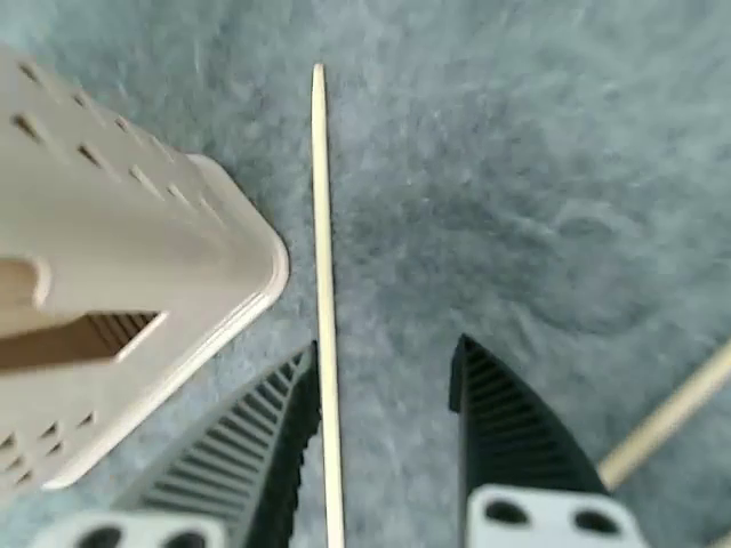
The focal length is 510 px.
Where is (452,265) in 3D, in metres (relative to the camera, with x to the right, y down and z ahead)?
(0.031, -0.004, 0.181)

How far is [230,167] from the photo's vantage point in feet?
0.668

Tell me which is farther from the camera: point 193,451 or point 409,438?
point 409,438

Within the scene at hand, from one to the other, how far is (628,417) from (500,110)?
111 millimetres

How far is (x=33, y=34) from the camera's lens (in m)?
0.228

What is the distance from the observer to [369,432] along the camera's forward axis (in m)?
0.185

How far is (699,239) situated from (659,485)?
3.13 inches

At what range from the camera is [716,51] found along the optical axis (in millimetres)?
163

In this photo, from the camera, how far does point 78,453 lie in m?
0.188

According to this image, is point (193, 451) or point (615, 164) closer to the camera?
point (193, 451)

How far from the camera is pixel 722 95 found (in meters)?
0.163

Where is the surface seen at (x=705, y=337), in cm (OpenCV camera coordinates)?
(10.8, 1.9, 16.3)

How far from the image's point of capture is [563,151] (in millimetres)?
174

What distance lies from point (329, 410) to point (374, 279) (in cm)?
5.1

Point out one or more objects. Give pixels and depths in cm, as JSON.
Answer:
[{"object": "basket", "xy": [138, 264], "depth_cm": 12.6}, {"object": "grey carpet", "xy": [548, 172], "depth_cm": 17.5}, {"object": "single chopstick", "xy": [324, 227], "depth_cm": 19.3}]

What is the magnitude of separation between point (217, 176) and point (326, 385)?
9.0 cm

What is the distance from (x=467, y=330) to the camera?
0.179 metres
